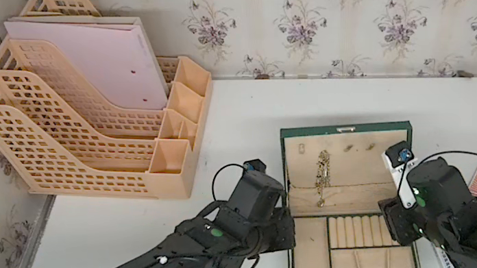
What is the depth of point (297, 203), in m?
0.938
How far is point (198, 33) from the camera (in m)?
1.178
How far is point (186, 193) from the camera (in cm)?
99.4
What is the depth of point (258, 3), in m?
1.120
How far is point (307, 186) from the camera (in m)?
0.915
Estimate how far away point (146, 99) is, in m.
1.037
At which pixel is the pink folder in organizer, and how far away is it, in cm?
(122, 69), 97.0 cm
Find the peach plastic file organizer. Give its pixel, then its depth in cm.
(57, 143), 87.6 cm
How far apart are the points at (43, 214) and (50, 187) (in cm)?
8.6
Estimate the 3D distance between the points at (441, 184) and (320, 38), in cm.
65.9
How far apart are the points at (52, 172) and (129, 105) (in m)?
0.196
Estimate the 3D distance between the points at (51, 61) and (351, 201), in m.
0.627
